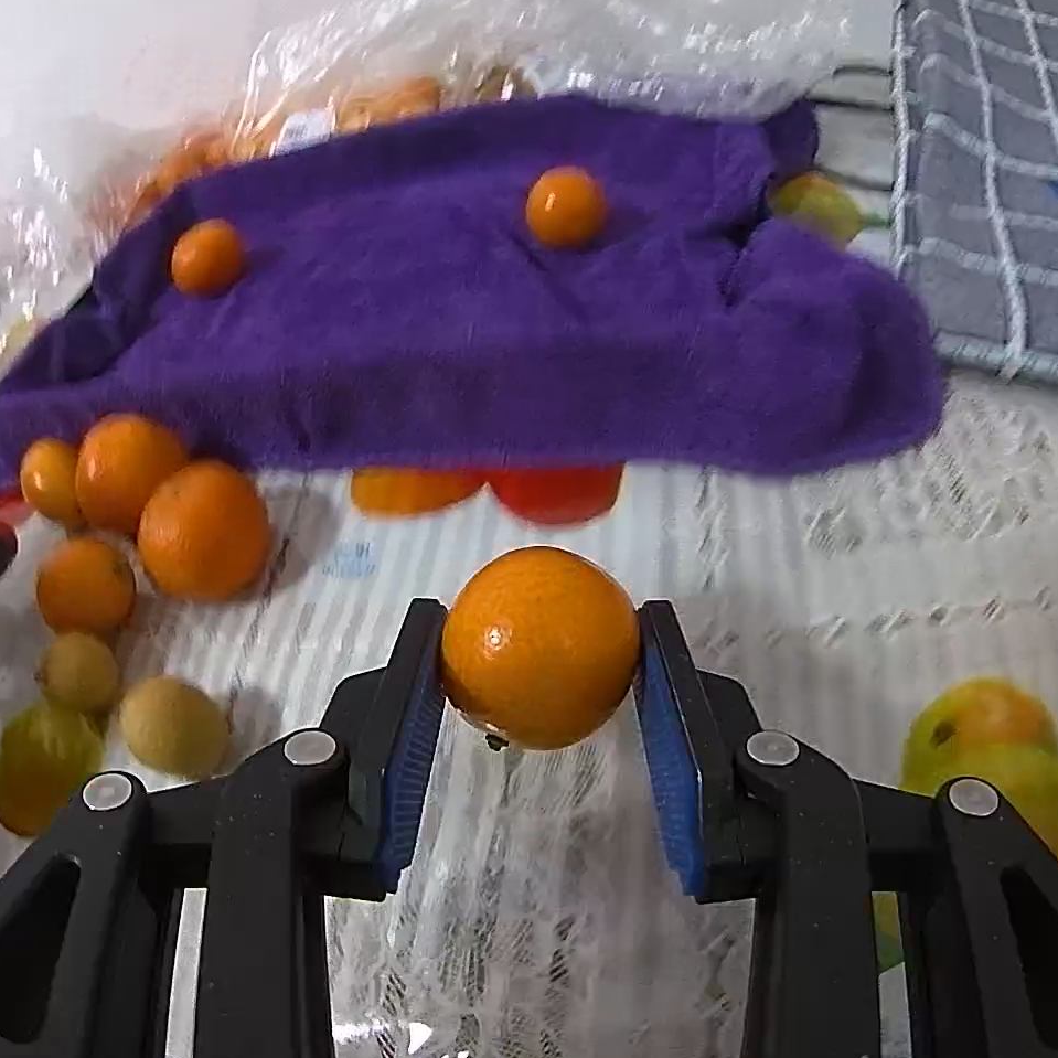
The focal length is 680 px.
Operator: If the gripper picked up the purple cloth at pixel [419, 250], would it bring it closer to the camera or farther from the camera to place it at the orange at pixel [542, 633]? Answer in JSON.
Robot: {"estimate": "closer"}
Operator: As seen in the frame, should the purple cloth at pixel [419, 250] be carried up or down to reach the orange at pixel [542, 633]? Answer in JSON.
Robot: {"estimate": "down"}
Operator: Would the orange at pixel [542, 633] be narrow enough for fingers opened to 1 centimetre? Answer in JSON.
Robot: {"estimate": false}
